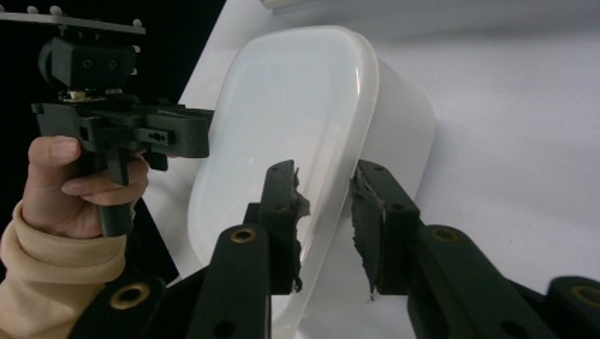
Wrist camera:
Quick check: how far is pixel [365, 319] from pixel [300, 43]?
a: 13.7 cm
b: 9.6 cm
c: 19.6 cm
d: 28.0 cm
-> a
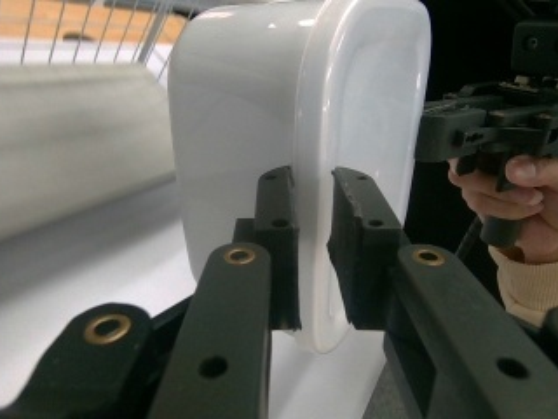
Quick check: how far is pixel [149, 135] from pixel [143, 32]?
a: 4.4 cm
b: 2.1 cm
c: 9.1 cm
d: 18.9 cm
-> d
